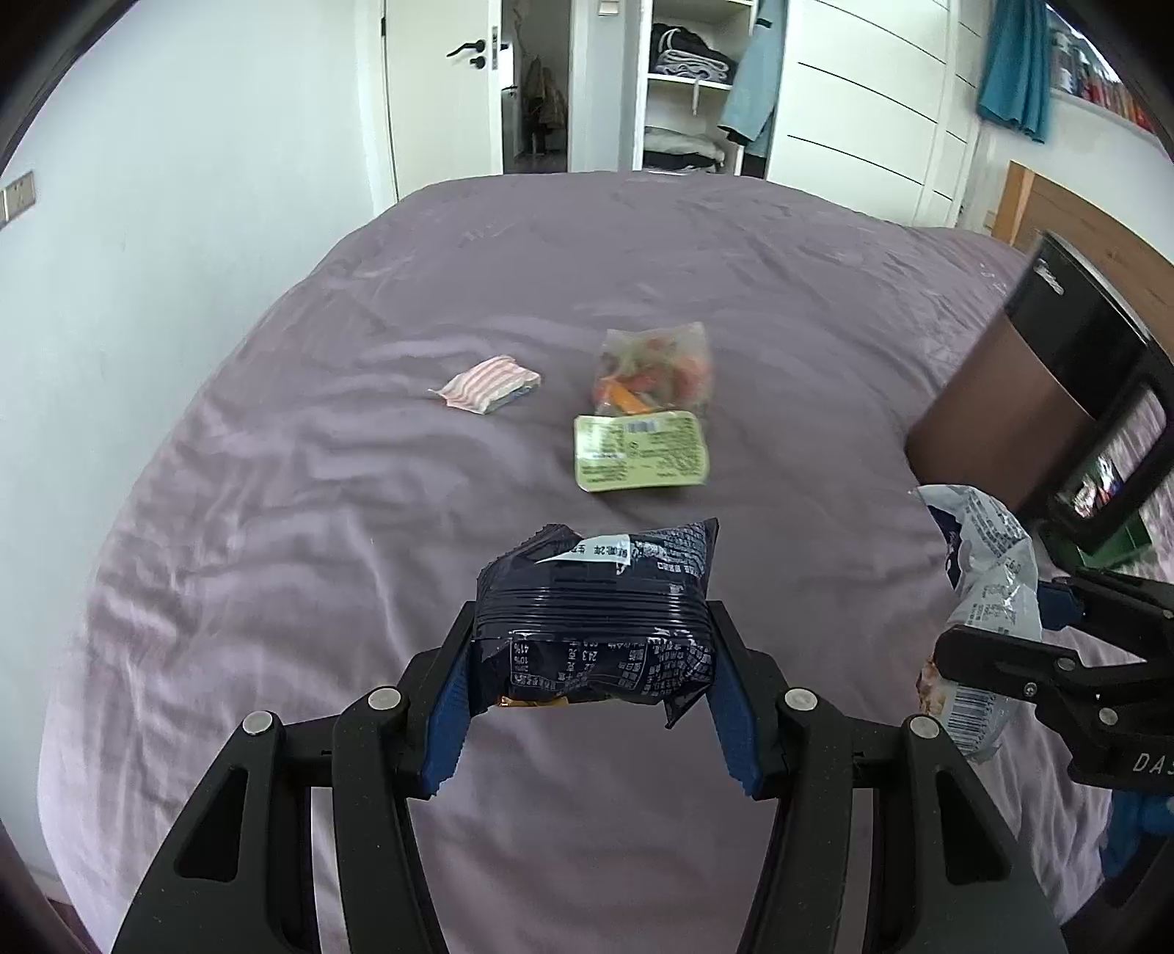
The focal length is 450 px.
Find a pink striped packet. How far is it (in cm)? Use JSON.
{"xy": [489, 386], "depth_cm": 28.1}
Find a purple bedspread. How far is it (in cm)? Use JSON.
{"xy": [294, 551], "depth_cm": 20.8}
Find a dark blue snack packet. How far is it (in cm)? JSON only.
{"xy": [599, 621], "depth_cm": 9.0}
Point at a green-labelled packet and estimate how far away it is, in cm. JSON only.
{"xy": [643, 459], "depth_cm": 23.3}
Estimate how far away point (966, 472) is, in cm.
25.1
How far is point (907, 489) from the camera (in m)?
0.260
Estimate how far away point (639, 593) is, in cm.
9.4
